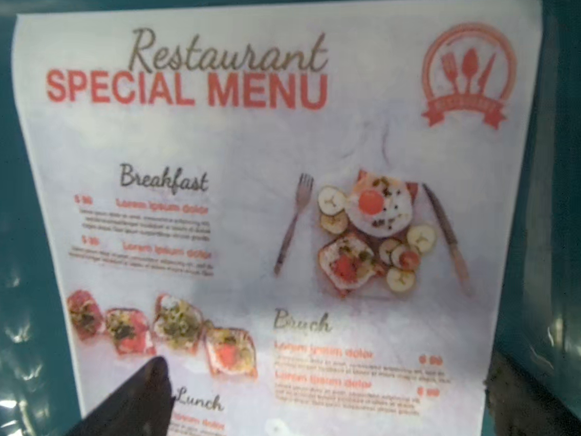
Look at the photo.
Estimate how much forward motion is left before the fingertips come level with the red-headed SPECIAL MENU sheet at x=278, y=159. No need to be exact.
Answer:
21 mm
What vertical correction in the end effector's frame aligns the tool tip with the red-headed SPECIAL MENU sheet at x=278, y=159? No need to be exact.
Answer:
Up: 53 mm
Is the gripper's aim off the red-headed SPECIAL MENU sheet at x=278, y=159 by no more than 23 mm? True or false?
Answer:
False
